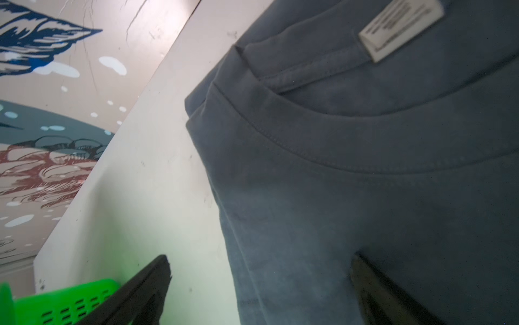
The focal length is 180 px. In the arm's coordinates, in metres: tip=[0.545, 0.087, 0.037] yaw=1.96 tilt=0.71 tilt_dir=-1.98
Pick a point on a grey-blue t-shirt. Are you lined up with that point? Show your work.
Grey-blue t-shirt: at (365, 197)
Where the gripper would land if lowered straight down: (278, 248)
Error right in the image ≈ 0.047 m
Error up in the image ≈ 0.034 m
Image right, in the arm's axes = (cos(yaw), sin(yaw)) = (cos(1.96), sin(1.96)) = (-0.379, 0.925)
Image up, in the arm's axes = (-sin(yaw), cos(yaw)) = (-0.925, -0.379)
Move = error right · image right + error up · image up = 0.047 · (-0.379, 0.925) + 0.034 · (-0.925, -0.379) = (-0.049, 0.031) m
New position = tip + move = (0.545, 0.087) + (-0.049, 0.031) = (0.496, 0.118) m
Distance to move = √((-0.049)² + 0.031²) = 0.058 m
Lined up (within 0.02 m)? 0.058 ≥ 0.02, so no
